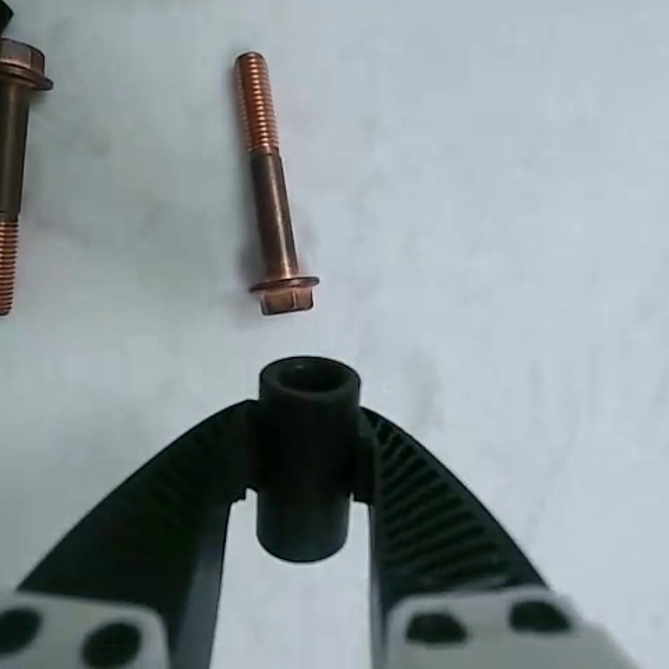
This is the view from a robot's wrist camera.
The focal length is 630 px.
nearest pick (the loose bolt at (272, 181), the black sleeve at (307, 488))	The black sleeve.
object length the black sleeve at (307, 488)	4.4 cm.
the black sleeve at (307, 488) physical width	2.1 cm.
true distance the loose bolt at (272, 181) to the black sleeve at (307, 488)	9.3 cm.
